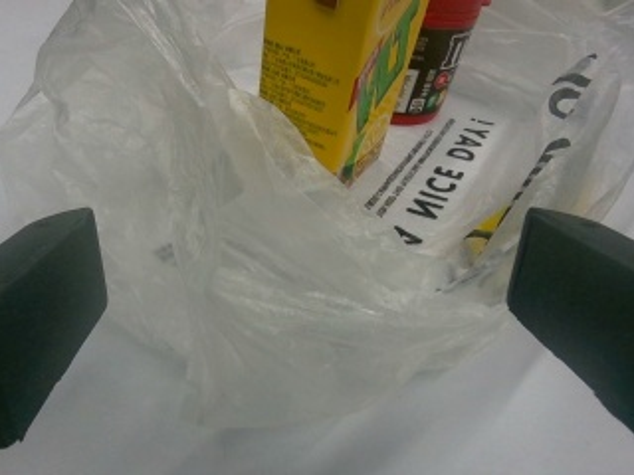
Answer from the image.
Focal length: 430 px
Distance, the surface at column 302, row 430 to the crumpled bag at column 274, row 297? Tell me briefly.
I'd say 54mm.

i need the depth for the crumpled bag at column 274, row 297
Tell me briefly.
Depth: 103mm.

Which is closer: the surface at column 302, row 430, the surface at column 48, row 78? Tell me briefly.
the surface at column 48, row 78

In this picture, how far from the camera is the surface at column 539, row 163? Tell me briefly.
About 195mm.

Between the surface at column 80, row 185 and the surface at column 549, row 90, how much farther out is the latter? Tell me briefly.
106mm more distance.

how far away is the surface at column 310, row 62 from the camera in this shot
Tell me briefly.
The camera is 155mm from the surface at column 310, row 62.

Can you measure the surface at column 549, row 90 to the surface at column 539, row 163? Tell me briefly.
About 90mm.

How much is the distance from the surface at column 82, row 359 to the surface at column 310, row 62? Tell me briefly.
Just about 130mm.

